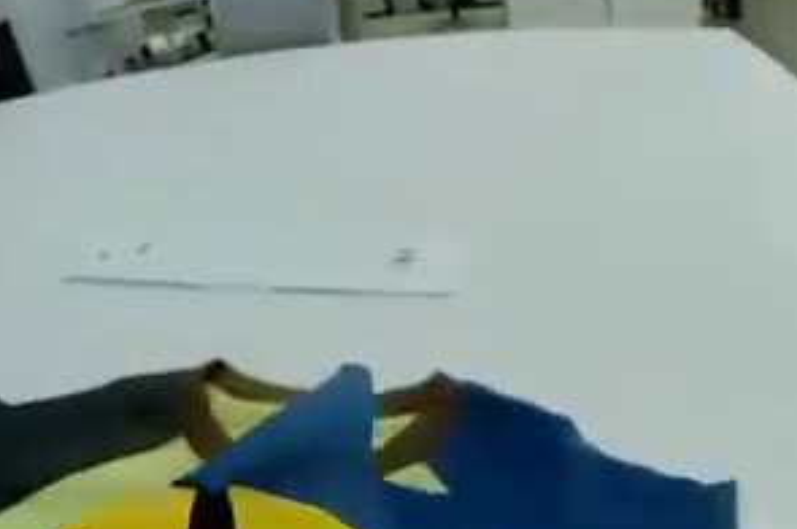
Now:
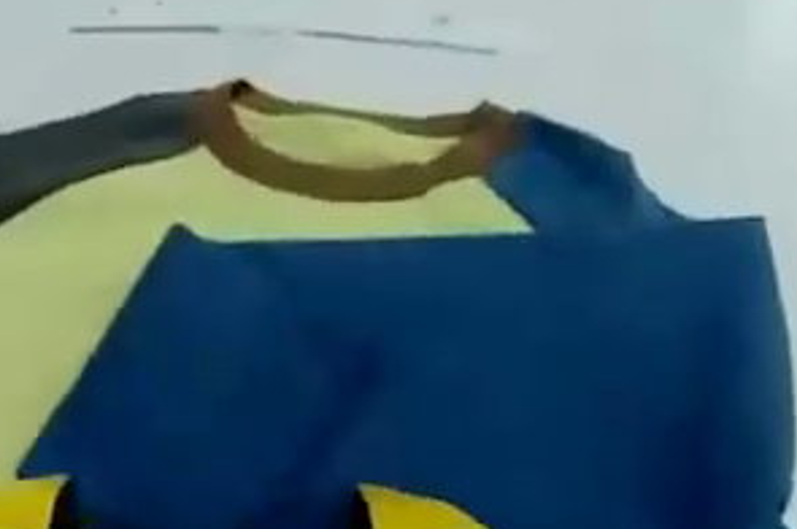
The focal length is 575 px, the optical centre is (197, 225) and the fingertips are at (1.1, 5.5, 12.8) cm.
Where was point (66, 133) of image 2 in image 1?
[65, 412]
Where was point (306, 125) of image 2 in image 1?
[273, 411]
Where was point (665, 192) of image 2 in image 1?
[607, 442]
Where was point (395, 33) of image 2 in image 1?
[364, 284]
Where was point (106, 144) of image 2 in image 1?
[100, 428]
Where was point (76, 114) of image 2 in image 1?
[73, 391]
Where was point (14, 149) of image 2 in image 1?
[22, 425]
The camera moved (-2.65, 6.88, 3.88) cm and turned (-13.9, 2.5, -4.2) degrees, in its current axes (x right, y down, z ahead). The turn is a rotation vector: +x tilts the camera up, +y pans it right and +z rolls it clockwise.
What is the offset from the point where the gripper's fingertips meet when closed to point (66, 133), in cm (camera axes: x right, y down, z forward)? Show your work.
Same point in image 1: (65, 412)
Lens distortion: too large to triangulate
Depth by eye ≈ 27.3 cm
Right of the camera ≈ -6.4 cm
Down from the camera ≈ -4.5 cm
Offset = (right, down, depth) - fingertips = (-6.4, -4.5, 27.3) - (1.1, 5.5, 12.8) = (-7.5, -10.0, 14.5) cm
Between the fingers? no
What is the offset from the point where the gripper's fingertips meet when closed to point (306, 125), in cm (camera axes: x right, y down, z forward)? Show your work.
Same point in image 1: (273, 411)
Lens distortion: too large to triangulate
Depth by eye ≈ 24.0 cm
Right of the camera ≈ 4.7 cm
Down from the camera ≈ -4.3 cm
Offset = (right, down, depth) - fingertips = (4.7, -4.3, 24.0) - (1.1, 5.5, 12.8) = (3.6, -9.8, 11.2) cm
Between the fingers? no
